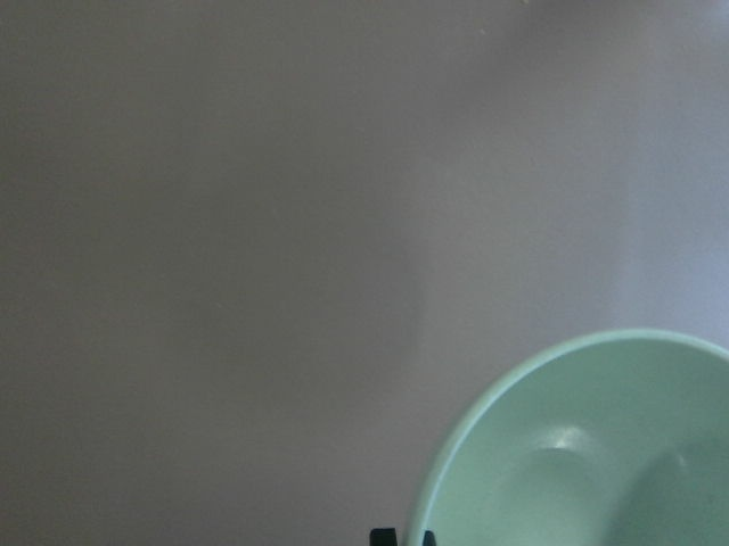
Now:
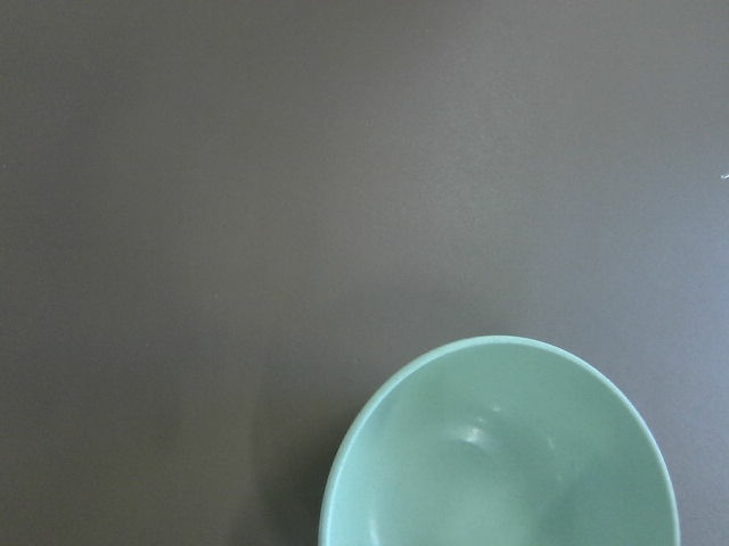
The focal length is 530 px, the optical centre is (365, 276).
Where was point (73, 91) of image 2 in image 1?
[324, 274]
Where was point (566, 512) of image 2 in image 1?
out of view
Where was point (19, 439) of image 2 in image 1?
out of view
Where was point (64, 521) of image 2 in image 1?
out of view
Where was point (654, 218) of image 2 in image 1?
out of view
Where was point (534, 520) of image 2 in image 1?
out of view
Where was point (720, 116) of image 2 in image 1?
out of view
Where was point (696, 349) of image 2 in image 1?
out of view
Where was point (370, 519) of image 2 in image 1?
out of view
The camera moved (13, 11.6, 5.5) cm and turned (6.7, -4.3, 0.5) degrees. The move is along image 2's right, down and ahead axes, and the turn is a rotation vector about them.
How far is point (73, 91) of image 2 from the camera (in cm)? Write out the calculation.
Match in image 1: (324, 274)
Lens distortion: small
With the camera's turn undone = (324, 274) rotated by (-6.7, 4.3, -0.5) degrees = (364, 336)
Shift in x = 364 - 73 = 291 px
Pixels from centre = 364 - 365 = -1 px
Depth = (focal length * move right - pixels from centre * move ahead) / shift = (530 * 13 - (-1) * 5.5) / 291 = (6890 - (-5.5)) / 291 = 6895.5 / 291 = 23.7 cm
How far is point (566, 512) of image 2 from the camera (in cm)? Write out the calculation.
Match in image 1: out of view, so can't triangulate
Depth by eye: about 22.7 cm
